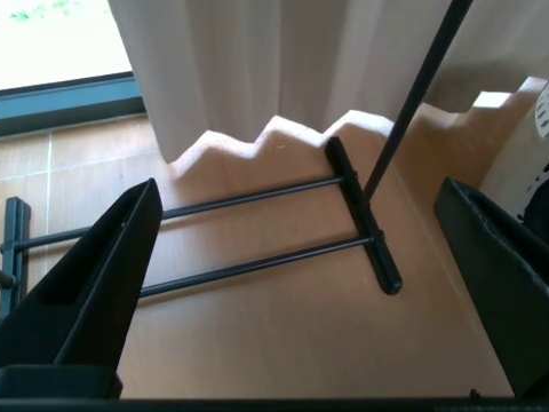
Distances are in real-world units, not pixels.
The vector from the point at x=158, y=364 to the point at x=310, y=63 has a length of 0.693 meters.
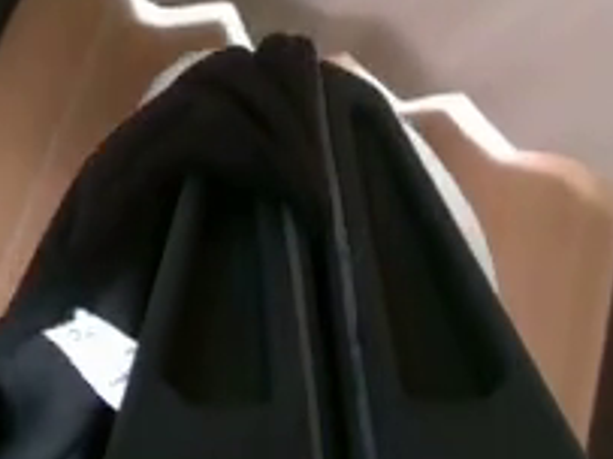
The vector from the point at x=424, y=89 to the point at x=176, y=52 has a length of 0.361 meters.
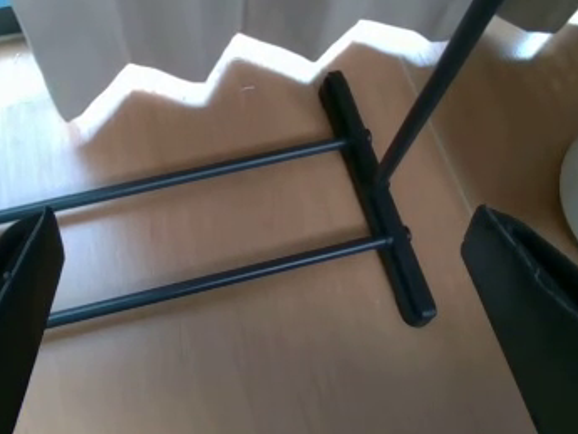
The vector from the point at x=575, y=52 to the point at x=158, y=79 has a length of 0.727 meters.
